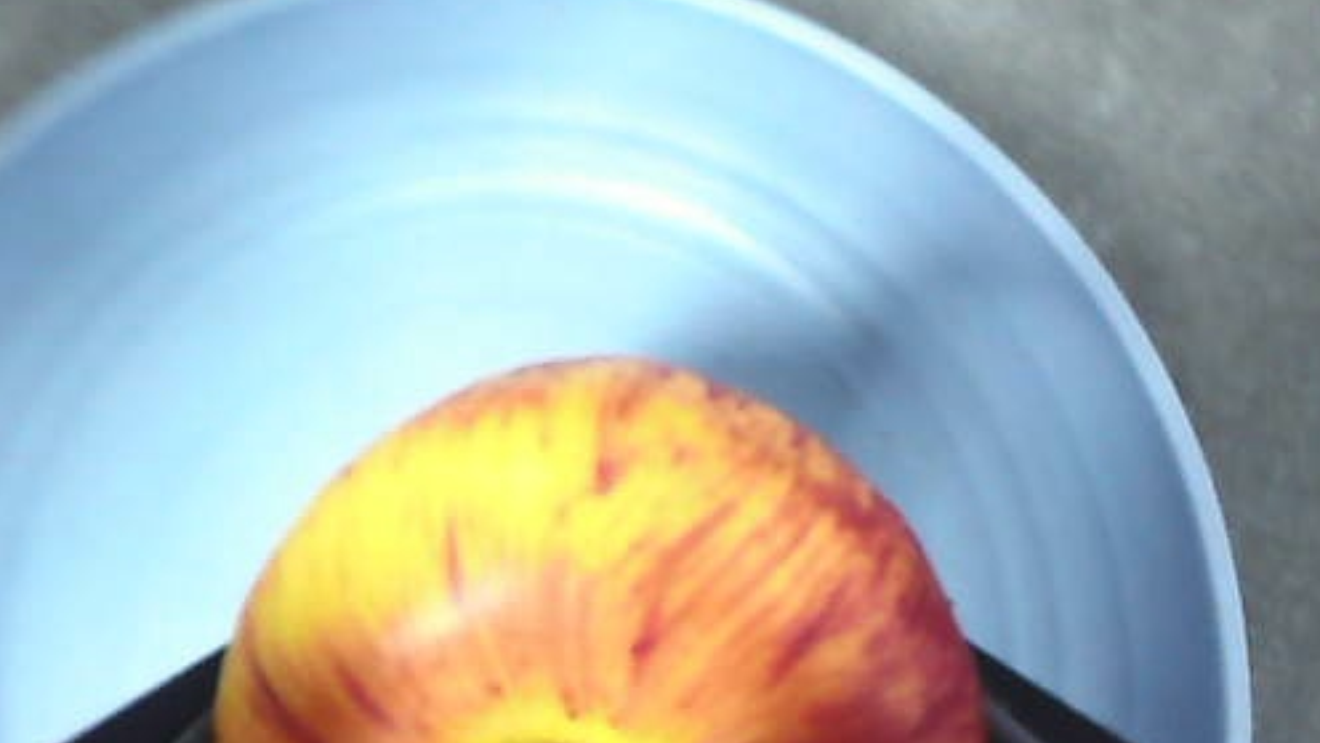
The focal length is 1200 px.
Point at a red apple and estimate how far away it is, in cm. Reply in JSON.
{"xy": [600, 672], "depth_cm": 8.7}
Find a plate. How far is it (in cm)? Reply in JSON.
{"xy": [368, 185], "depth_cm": 19.2}
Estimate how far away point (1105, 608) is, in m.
0.162
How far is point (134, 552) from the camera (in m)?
0.189
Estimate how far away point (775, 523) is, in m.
0.091
